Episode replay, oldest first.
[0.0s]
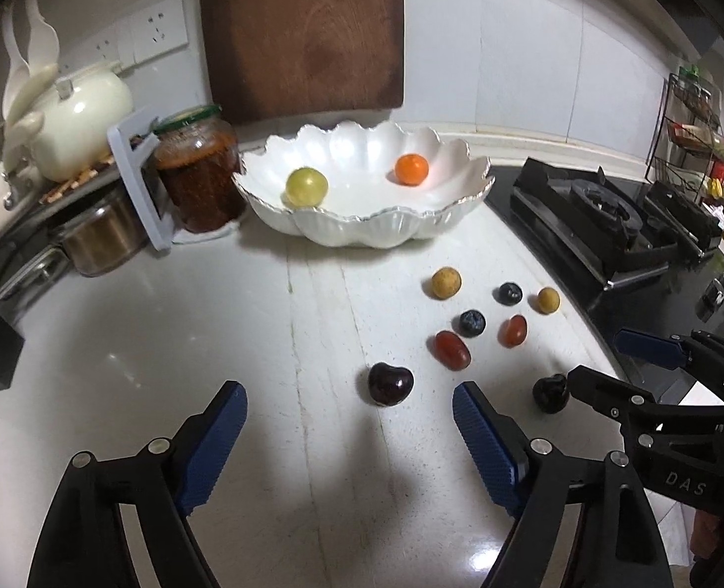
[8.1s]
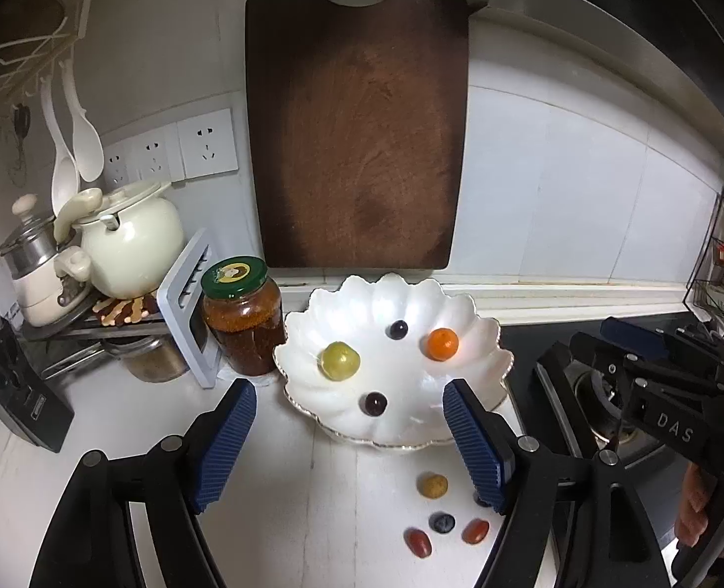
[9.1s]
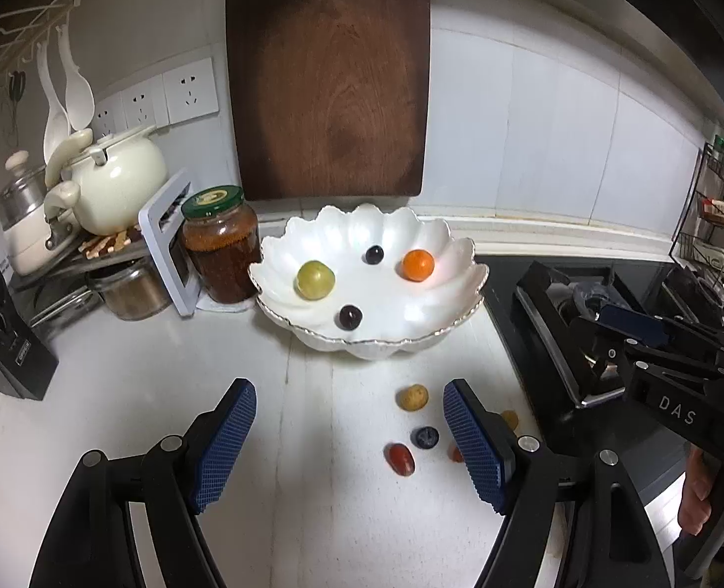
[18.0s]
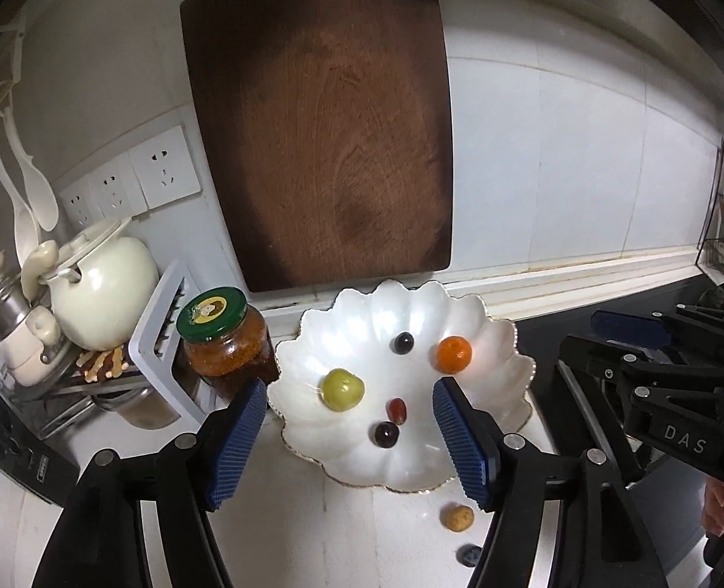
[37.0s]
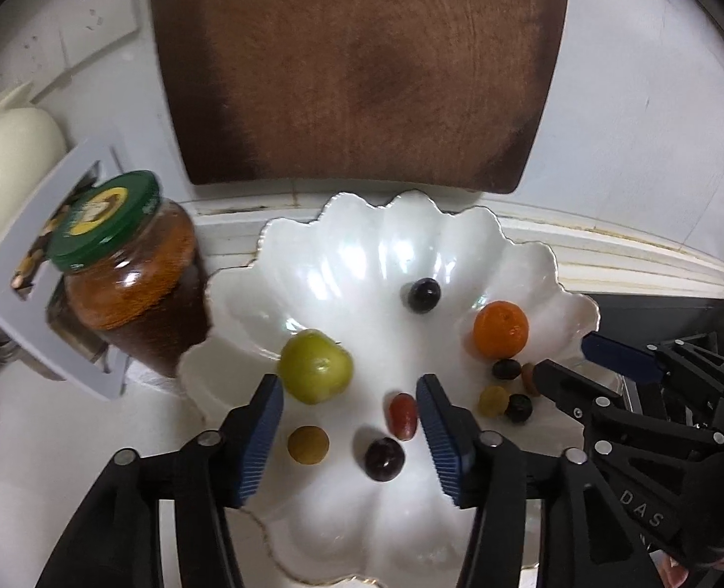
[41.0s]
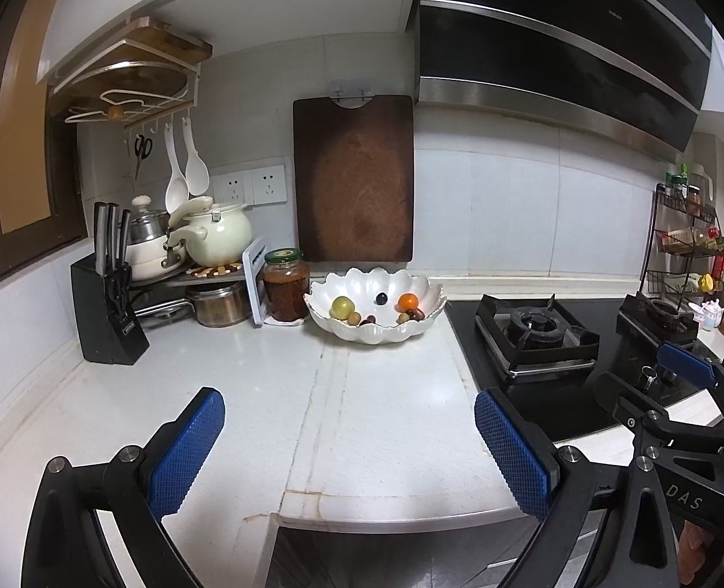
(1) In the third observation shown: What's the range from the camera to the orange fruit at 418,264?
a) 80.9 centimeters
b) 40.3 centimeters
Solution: b
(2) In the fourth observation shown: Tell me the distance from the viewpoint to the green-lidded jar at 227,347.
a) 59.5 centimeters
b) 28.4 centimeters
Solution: b
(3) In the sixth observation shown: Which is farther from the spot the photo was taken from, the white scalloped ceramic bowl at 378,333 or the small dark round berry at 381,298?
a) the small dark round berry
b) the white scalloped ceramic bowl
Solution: a
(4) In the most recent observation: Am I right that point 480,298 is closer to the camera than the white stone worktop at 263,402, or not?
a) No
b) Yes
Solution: a
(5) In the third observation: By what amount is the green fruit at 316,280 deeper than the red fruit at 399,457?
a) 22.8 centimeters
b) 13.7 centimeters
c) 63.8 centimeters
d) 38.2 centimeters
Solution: b
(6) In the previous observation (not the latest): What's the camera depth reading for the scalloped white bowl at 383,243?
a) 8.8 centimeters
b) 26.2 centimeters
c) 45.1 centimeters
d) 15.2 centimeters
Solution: b
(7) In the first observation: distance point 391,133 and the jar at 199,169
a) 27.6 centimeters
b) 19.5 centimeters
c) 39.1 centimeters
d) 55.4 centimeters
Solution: a
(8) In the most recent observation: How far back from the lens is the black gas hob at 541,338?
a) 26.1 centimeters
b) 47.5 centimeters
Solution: b
